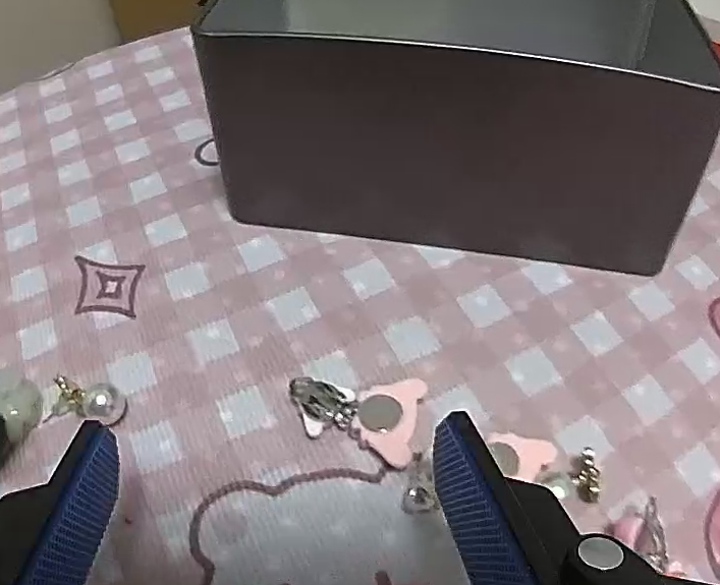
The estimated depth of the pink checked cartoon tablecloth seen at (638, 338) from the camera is 17.1cm.
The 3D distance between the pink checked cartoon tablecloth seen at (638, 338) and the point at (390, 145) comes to 9.0cm.
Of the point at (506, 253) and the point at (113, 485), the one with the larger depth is the point at (506, 253).
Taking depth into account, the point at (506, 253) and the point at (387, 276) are 3.8cm apart.
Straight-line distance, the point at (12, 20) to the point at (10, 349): 77.6cm.
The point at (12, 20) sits 72.2cm from the camera.
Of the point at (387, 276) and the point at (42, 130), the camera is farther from the point at (42, 130).
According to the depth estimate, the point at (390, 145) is 16.6cm from the camera.
